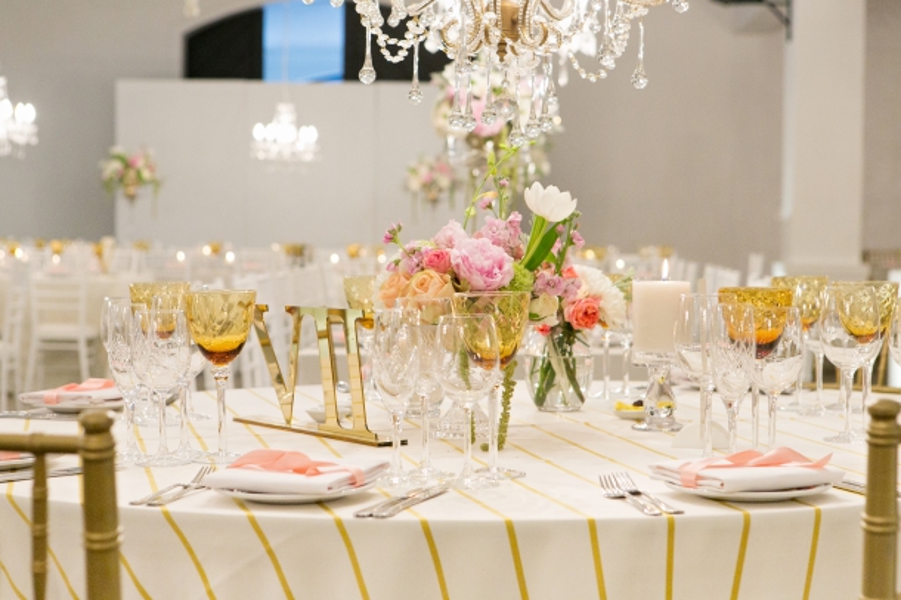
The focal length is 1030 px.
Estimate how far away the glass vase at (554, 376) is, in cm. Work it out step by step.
Edge pixels: (541, 333), (541, 411)
True span ≈ 15.5 cm
Span in pixels = 411 - 333 = 78 px
Depth = focal length · true span / span in pixels = 1030 · 15.5 / 78 = 204.7 cm
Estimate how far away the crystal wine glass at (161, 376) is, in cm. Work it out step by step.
Edge pixels: (161, 309), (160, 465)
True span ≈ 23.0 cm
Span in pixels = √((161 - 160)² + (465 - 309)²) = 156 px
Depth = focal length · true span / span in pixels = 1030 · 23.0 / 156 = 151.9 cm
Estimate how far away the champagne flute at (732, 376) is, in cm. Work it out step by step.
Edge pixels: (732, 303), (732, 451)
True span ≈ 20.8 cm
Span in pixels = 451 - 303 = 148 px
Depth = focal length · true span / span in pixels = 1030 · 20.8 / 148 = 144.8 cm
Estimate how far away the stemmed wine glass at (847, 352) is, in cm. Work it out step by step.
Edge pixels: (850, 282), (850, 443)
True span ≈ 27.3 cm
Span in pixels = 443 - 282 = 161 px
Depth = focal length · true span / span in pixels = 1030 · 27.3 / 161 = 174.7 cm
